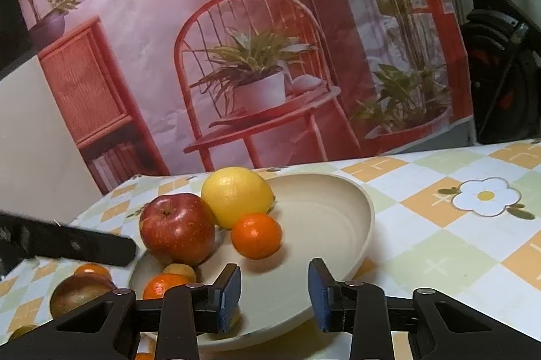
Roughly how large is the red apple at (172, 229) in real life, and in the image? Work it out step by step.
Actual size ≈ 6.0 cm
Endpoints: (139, 229), (215, 229)
Apparent size = 215 - 139 = 76 px
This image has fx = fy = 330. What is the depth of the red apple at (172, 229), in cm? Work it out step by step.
Distance from the camera = focal length × actual size / apparent size = 330 × 6.0 / 76 = 26.1 cm
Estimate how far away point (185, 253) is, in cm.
24.2
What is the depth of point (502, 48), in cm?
81.4
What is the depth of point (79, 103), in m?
0.739
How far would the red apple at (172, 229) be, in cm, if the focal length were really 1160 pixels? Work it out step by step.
Distance from the camera = focal length × actual size / apparent size = 1160 × 6.0 / 76 = 91.6 cm
